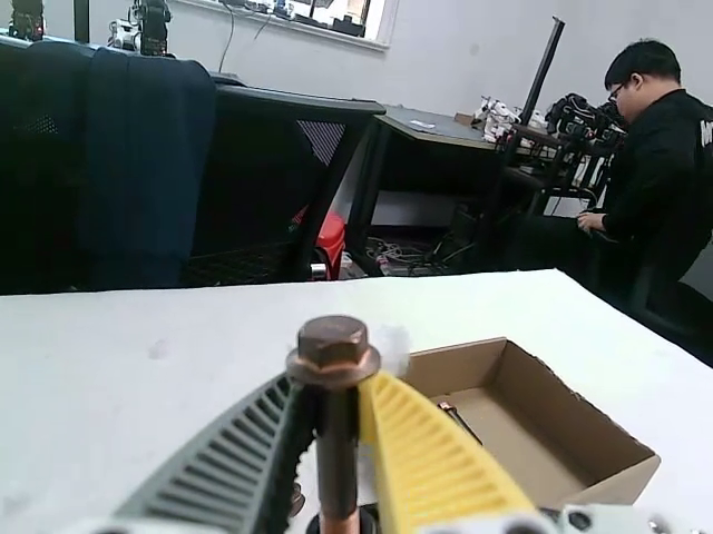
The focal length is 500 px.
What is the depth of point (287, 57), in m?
2.42
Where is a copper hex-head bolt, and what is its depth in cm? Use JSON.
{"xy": [332, 356], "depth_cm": 10.9}
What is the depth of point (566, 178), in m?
2.40
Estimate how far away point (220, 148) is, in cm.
62.6
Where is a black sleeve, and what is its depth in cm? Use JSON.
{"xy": [676, 155], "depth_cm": 151.2}
